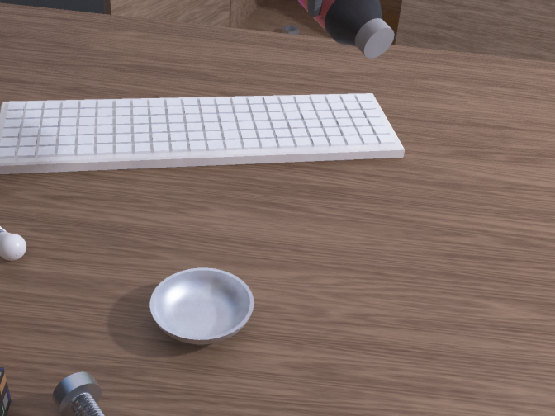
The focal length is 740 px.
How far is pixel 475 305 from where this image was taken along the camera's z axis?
2.093 feet

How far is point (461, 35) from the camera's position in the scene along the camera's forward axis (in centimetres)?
138.4

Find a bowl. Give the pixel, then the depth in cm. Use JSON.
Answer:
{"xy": [201, 305], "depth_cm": 61.3}

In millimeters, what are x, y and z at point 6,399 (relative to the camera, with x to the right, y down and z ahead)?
(-187, 132, 518)

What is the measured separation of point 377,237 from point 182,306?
0.205 meters

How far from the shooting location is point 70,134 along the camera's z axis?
0.788 meters

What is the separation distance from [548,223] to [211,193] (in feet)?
1.128

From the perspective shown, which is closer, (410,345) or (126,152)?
(410,345)

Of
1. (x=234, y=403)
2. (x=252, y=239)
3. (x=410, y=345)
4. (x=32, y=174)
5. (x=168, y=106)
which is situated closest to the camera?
(x=234, y=403)

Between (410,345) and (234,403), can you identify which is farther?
(410,345)

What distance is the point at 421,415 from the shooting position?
54.0cm

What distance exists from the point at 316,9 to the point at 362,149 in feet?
0.768

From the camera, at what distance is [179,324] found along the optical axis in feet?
1.951

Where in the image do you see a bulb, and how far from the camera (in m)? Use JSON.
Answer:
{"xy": [7, 243], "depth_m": 0.636}

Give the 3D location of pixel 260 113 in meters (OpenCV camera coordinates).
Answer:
(-0.019, -0.108, 0.850)

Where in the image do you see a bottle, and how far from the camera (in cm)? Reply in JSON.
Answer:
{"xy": [356, 25], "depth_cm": 59.4}

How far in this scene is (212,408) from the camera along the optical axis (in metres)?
0.535

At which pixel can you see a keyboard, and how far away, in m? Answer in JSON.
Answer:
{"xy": [188, 133], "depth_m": 0.805}

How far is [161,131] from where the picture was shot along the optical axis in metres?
0.804

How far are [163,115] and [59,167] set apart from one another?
138 millimetres

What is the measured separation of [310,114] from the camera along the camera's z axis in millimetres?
856
